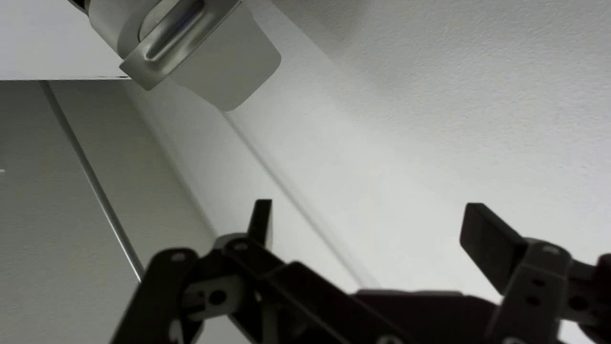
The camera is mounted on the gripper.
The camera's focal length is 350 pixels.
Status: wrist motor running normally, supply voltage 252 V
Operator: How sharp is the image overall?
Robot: Rather soft and blurry
Operator: Point [588, 86] from the point @ [233, 62], distance? Give it in centimetres.
Robot: 42.0 centimetres
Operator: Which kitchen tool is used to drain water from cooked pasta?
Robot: A colander
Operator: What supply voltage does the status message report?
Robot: 252 V
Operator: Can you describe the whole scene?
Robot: The dark fingers of a gripper reach in from the bottom of the view, with nothing visible held between them. Beyond them are pale, mostly bare surfaces crossed by slanting lines, with a greyer area on the left. A silvery-grey object with a raised ridge sticks out near the top left.
Operator: From the camera, how far is the point @ [233, 62]? Give it in centimetres.
Robot: 41.7 centimetres
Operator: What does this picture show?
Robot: It shows a black gripper's fingers in front of plain white and grey surfaces, with a silvery-grey object in the upper left.
